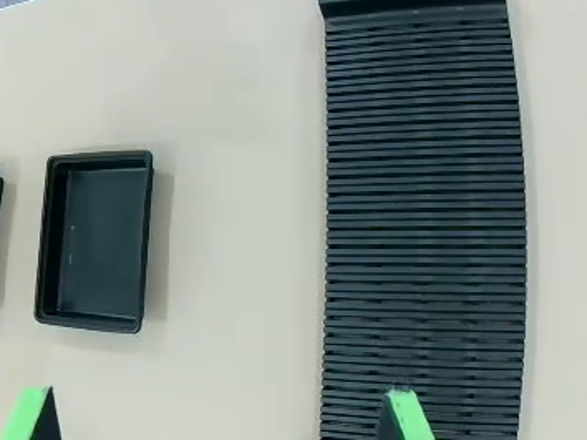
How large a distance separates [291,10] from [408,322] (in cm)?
33.6

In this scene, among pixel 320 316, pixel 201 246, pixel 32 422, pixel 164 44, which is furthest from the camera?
pixel 164 44

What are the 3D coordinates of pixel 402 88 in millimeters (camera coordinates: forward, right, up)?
(533, 102, 120)

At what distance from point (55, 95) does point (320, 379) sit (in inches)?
18.01

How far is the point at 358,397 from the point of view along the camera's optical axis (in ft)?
1.682

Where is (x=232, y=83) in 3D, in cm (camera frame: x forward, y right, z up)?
(60.8, -6.1, 14.3)

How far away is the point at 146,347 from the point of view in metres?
0.600

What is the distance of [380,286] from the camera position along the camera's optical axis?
519 mm

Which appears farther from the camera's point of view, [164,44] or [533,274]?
[164,44]

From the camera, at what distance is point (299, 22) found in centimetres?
59.5

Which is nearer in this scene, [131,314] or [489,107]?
[489,107]

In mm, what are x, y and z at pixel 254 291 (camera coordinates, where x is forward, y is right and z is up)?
(574, -37, -69)

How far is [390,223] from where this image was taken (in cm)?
52.4

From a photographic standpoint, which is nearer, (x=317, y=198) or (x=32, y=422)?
(x=32, y=422)

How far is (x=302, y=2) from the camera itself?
596 millimetres

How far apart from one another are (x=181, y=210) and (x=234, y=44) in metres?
0.186

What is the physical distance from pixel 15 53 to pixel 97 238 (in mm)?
294

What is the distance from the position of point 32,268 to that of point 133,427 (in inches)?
8.93

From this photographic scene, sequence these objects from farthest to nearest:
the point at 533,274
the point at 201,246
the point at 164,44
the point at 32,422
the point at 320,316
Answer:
the point at 164,44, the point at 201,246, the point at 320,316, the point at 533,274, the point at 32,422

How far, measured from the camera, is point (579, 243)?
0.493 m

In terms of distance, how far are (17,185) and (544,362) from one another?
62.0cm

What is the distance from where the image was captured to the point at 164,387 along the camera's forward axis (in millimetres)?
589

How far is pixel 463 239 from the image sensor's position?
504 millimetres
